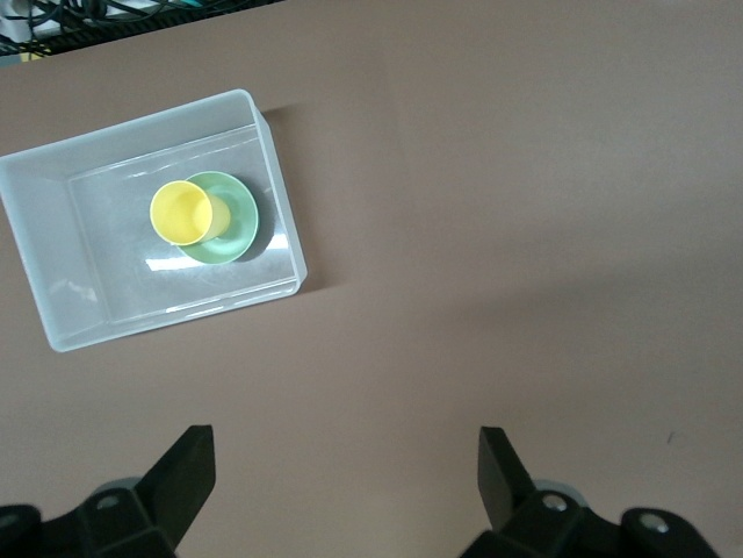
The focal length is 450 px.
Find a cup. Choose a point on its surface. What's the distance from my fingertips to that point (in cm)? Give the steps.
Where the fingertips would meet: at (346, 454), depth ≈ 16.4 cm
Cup: at (187, 215), depth ≈ 58.1 cm
Ahead = object depth - fingertip depth = 58.1 - 16.4 = 41.7 cm
Right of the fingertips ≈ -23.3 cm
Down from the fingertips ≈ -15.1 cm
Straight-line distance = √(ahead² + right² + down²) = √(41.7² + (-23.3)² + (-15.1)²) = 50.1 cm
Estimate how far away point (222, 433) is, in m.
0.649
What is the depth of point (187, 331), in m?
0.636
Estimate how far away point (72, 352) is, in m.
0.646
